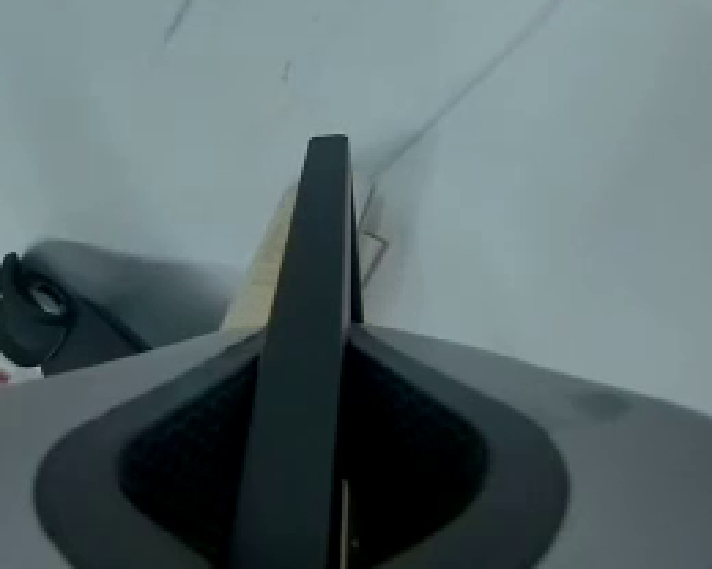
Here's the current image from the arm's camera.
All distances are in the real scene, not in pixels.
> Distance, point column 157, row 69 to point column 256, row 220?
About 25.5 centimeters.
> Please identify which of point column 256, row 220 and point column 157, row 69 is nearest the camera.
Point column 157, row 69.
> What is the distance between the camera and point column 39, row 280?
About 70.6 centimeters.
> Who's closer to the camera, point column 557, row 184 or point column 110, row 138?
Point column 557, row 184.
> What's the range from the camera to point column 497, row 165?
About 34.6 centimeters.
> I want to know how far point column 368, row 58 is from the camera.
About 38.4 centimeters.
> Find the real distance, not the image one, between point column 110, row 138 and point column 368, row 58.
About 35.5 centimeters.
